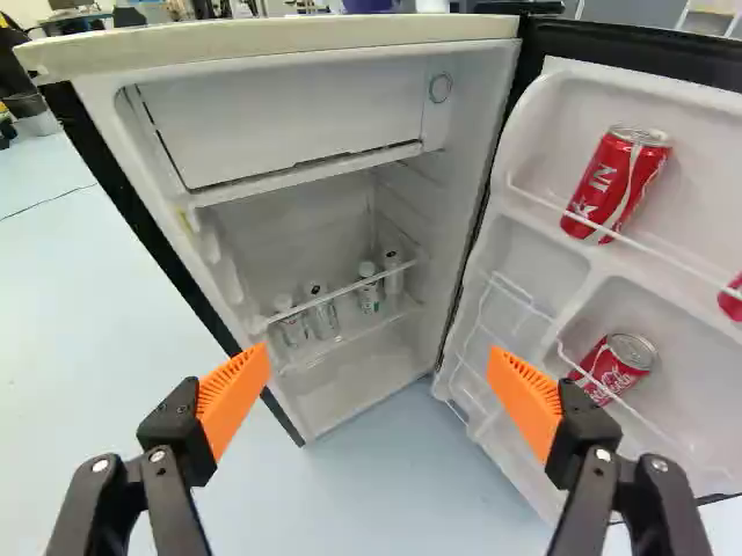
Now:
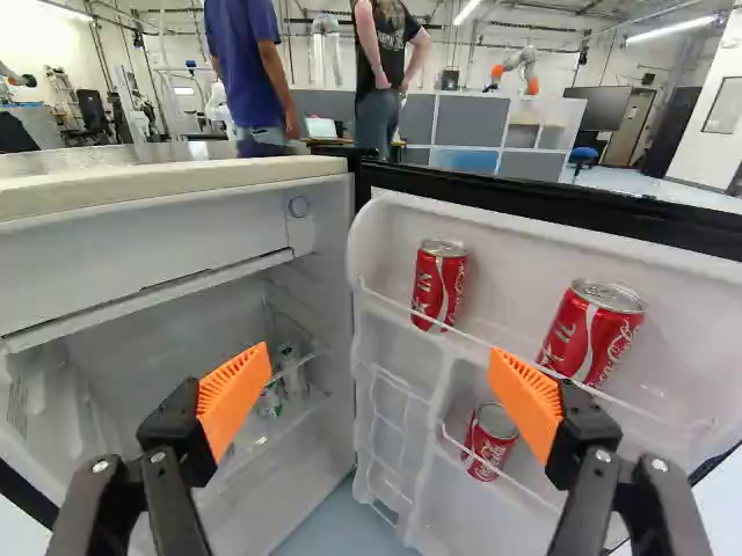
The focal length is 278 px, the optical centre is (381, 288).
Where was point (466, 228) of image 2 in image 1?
[674, 113]
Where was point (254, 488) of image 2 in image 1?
[348, 365]
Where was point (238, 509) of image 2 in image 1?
[335, 377]
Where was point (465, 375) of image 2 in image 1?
[605, 297]
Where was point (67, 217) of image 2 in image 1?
[261, 63]
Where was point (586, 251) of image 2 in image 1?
out of view
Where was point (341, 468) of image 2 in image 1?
[421, 368]
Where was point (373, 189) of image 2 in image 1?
[548, 59]
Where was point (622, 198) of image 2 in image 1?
out of view
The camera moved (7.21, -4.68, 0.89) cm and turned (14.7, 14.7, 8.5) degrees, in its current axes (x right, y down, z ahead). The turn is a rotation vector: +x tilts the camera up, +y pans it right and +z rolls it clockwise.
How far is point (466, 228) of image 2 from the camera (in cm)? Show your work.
Same point in image 1: (674, 113)
Lens distortion: too large to triangulate
Depth: about 32.0 cm
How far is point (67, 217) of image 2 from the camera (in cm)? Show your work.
Same point in image 1: (261, 63)
Lens distortion: too large to triangulate
Depth: about 21.2 cm
